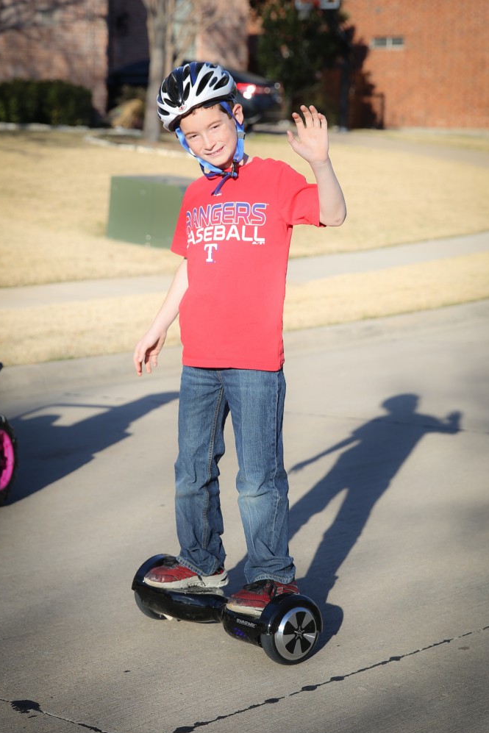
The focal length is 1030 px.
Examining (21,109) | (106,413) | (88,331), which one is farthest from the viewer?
(21,109)

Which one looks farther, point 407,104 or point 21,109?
point 407,104

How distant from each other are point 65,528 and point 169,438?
1.81 meters

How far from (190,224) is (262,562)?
1292mm

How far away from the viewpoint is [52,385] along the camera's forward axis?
8.57 metres

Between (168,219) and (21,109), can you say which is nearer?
(168,219)

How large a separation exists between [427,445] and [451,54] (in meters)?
34.1

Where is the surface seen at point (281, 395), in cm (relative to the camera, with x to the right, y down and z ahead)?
(14, 11, 382)

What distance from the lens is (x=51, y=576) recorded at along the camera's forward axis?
15.4ft

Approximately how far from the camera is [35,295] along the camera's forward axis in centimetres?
1220

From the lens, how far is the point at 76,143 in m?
26.2

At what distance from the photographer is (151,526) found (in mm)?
5332

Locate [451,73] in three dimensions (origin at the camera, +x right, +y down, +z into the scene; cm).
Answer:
(767, -1087, 3837)

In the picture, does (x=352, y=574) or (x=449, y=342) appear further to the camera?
(x=449, y=342)

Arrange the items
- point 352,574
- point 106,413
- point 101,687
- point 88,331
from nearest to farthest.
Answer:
point 101,687
point 352,574
point 106,413
point 88,331

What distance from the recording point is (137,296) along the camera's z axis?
12019 millimetres

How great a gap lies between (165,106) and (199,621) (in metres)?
1.94

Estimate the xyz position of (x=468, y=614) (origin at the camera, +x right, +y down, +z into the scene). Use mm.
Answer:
(916, 1016, 4226)

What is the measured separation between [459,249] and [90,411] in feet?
34.4

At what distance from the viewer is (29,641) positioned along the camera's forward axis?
158 inches

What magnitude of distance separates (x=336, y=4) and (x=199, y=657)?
32075 millimetres

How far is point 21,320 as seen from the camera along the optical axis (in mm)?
10557

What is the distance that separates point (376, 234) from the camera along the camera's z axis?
18.5 metres
